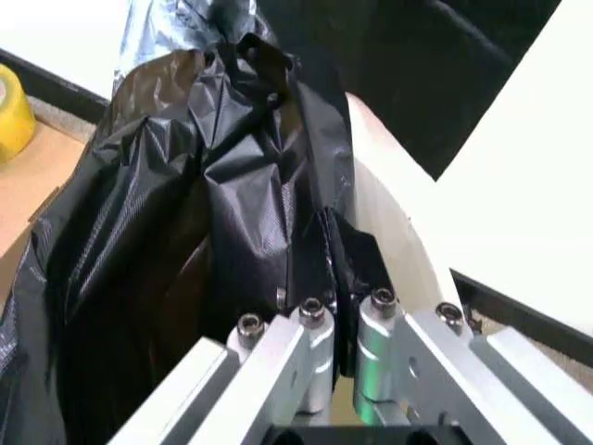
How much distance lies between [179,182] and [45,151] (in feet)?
1.243

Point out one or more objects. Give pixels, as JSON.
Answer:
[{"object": "bag", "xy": [213, 185]}]

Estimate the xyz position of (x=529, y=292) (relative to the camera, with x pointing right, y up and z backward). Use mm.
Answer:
(401, -88, -502)

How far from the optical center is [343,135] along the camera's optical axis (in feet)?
0.505

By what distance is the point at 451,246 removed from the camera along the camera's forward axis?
19.36 inches

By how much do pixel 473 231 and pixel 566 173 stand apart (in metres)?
0.122

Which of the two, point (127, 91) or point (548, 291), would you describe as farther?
point (548, 291)

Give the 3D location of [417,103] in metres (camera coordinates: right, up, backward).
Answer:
(0.141, 0.101, -0.337)

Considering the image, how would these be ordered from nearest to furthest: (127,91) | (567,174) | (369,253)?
(369,253) → (127,91) → (567,174)

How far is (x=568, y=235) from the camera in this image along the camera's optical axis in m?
0.425

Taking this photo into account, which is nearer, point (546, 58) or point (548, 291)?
point (546, 58)

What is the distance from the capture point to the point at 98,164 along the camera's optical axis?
17.8 centimetres

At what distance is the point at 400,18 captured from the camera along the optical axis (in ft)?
1.021

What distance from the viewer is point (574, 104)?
0.333m

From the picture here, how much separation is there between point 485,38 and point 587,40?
0.401ft

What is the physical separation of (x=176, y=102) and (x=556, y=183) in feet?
1.516

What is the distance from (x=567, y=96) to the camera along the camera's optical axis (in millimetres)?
331

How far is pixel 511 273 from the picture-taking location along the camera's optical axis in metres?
0.490
